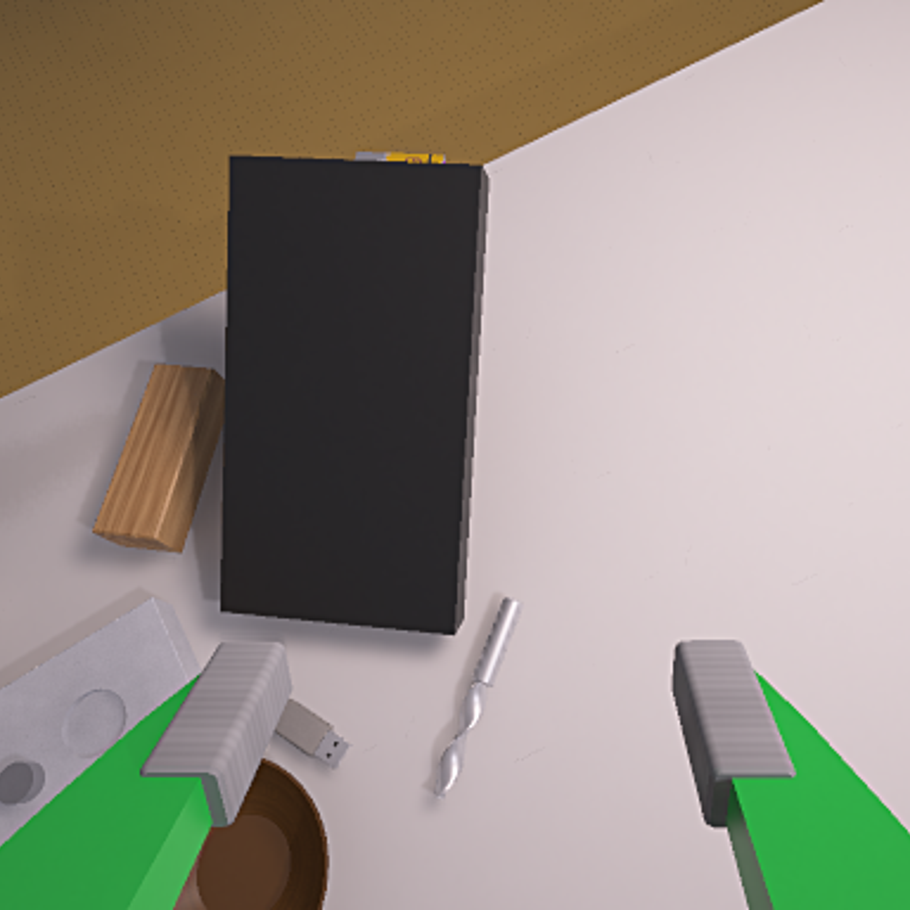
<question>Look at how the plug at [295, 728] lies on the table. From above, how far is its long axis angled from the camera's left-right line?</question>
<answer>Approximately 33 degrees</answer>
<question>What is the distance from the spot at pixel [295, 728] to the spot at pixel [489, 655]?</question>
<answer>Approximately 0.09 m</answer>
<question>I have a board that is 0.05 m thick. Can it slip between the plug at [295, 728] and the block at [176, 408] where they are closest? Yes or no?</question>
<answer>Yes</answer>
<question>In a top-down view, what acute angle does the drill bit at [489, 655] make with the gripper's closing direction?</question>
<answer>Approximately 69 degrees</answer>
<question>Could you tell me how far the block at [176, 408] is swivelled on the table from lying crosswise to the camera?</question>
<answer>Approximately 80 degrees</answer>
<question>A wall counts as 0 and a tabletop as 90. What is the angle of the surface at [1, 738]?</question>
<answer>Approximately 90 degrees</answer>
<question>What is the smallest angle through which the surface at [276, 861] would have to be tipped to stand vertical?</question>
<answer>Approximately 90 degrees</answer>
